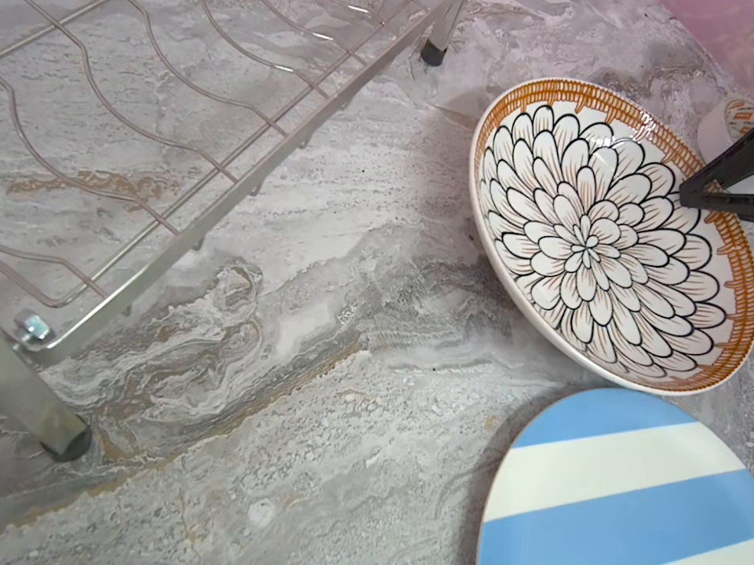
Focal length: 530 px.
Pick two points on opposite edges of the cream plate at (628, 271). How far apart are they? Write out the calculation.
True size: about 20.1 cm
Opposite edges: (518, 86), (704, 389)
Size in pixels = sqrt((704 - 518)^2 + (389 - 86)^2) = 356 px
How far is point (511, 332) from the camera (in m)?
0.304
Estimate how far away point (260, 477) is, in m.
0.226
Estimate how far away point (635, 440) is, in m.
0.298
